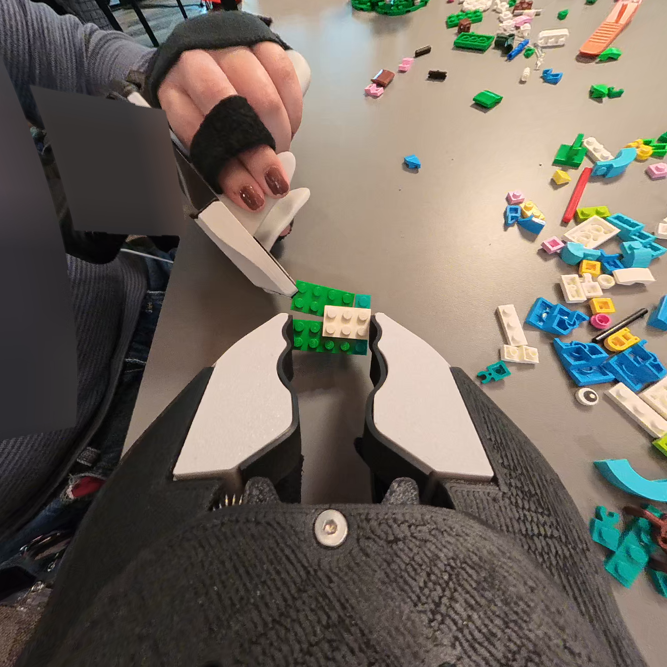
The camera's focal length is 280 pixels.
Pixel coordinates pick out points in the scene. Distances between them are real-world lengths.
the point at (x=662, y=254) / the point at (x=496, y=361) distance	0.111 m
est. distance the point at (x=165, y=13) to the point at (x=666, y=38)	4.005 m
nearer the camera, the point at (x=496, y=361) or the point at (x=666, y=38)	The point at (x=496, y=361)
